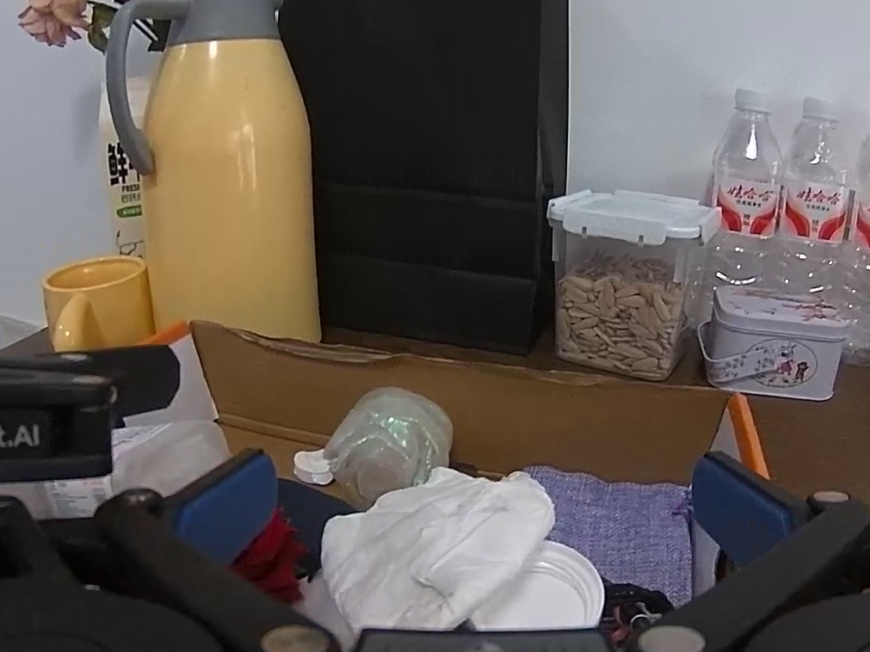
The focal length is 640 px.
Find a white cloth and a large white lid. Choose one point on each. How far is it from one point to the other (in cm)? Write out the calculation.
White cloth: pixel (435, 547), depth ≈ 16.8 cm
Large white lid: pixel (636, 217), depth ≈ 43.6 cm
Offset in the image plane ≈ 17.4 cm
Depth offset = 43.6 - 16.8 = 26.8 cm
Total distance = √(offset in the image plane² + depth offset²) = √(17.4² + 26.8²) = 32.0 cm
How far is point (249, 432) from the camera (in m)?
0.378
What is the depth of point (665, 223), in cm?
42.6
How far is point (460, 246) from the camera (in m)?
0.511
